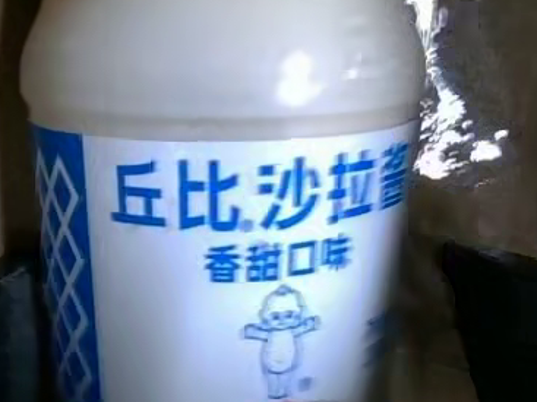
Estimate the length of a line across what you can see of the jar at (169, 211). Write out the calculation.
Physical span ≈ 4.8 cm
Endpoints: (41, 211), (406, 211)
Apparent span = 406 - 41 = 365 px
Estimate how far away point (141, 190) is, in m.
0.065
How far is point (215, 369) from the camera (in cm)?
7.0
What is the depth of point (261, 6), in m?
0.061
